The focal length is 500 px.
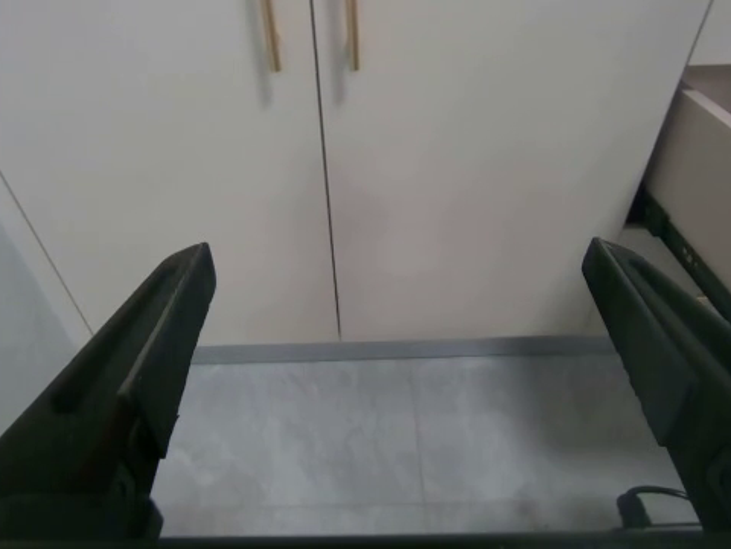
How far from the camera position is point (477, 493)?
77.7cm

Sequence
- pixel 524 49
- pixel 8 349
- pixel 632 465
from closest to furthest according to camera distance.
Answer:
pixel 524 49 < pixel 8 349 < pixel 632 465

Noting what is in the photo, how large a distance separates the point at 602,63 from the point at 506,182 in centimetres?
17.5

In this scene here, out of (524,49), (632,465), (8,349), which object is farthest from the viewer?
(632,465)

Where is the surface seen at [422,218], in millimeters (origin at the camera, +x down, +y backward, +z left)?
(-78, -689, -81)

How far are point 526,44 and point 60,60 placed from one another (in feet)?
1.66

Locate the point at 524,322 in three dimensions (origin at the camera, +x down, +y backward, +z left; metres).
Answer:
(0.082, -0.843, -0.275)

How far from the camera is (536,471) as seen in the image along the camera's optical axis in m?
0.80

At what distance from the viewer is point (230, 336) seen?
83.0cm

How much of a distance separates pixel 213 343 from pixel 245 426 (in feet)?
0.53

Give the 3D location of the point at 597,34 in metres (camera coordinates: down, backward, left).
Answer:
(-0.263, -0.532, -0.255)

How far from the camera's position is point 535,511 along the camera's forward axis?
755 millimetres

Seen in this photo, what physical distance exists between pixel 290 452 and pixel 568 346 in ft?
1.86

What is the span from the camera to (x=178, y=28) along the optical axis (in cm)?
51.0

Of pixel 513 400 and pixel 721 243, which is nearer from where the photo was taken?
pixel 721 243

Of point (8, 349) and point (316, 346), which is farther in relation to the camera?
point (316, 346)

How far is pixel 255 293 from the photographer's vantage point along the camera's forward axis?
769mm

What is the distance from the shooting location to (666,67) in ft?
1.84

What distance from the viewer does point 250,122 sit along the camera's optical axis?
58.5 centimetres

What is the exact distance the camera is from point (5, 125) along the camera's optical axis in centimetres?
56.6

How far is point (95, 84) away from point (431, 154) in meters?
0.40

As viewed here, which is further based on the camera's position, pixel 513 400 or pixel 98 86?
pixel 513 400

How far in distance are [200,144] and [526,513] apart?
0.71 meters
